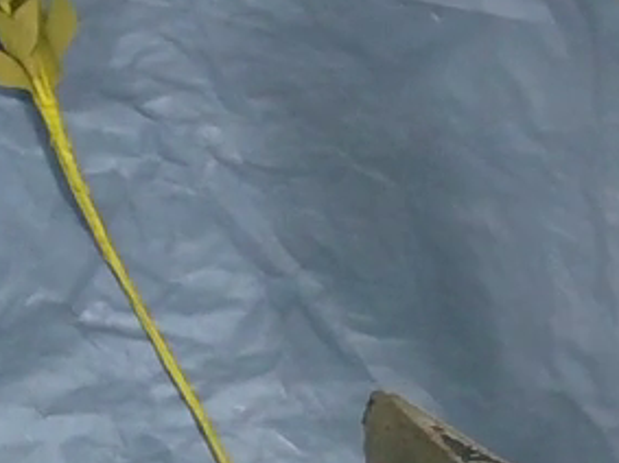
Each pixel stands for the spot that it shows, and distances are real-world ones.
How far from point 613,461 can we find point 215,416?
220mm

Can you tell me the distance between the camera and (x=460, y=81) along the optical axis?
0.470 meters

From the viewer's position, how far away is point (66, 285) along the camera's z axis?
0.350 meters

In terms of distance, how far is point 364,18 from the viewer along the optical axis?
450 millimetres

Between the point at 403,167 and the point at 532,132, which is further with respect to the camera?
the point at 532,132

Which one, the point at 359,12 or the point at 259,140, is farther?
the point at 359,12

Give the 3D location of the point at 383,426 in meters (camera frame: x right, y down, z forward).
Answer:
(0.012, 0.032, 0.141)

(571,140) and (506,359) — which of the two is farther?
(571,140)

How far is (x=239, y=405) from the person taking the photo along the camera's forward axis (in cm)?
37.5

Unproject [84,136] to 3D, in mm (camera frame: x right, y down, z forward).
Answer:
(-98, -42, 368)

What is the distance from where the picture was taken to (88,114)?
37.2 centimetres

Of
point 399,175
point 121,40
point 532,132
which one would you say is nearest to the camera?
point 121,40

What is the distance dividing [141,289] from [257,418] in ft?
0.255

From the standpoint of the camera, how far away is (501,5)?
492mm

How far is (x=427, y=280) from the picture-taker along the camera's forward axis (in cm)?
43.6

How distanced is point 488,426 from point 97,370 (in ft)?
0.653

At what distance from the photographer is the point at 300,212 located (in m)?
0.411

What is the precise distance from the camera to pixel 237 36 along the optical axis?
1.359ft

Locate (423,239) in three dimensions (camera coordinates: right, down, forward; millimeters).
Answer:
(55, 5, 440)

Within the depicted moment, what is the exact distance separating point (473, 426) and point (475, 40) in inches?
7.96

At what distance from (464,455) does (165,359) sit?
0.851ft

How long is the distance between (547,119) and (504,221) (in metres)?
0.067

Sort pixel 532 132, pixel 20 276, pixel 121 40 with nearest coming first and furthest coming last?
pixel 20 276 → pixel 121 40 → pixel 532 132
